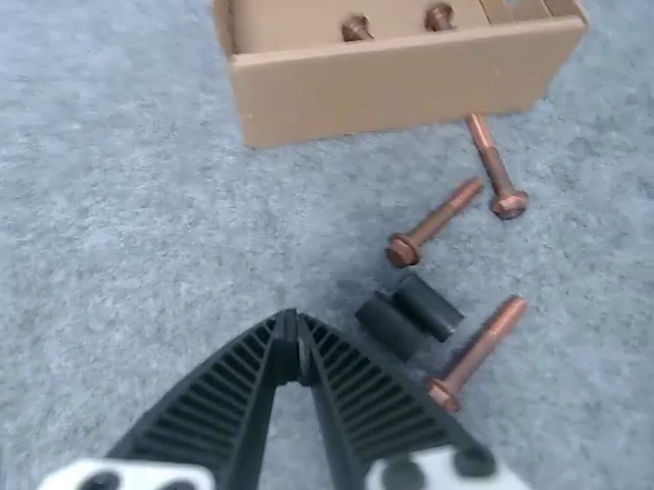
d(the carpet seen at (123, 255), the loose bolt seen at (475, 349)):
7.6 in.
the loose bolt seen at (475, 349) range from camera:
9.0 in.
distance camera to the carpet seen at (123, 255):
10.0 in.
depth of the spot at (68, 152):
11.1 in.
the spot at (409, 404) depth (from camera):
3.7 in.
